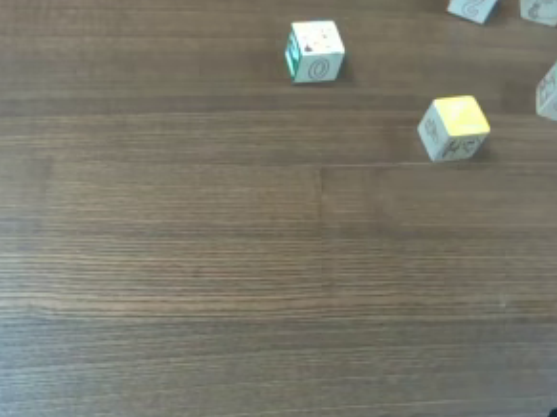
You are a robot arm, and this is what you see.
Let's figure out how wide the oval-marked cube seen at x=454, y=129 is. 1.6 inches
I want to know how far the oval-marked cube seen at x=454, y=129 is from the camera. 15.3 inches
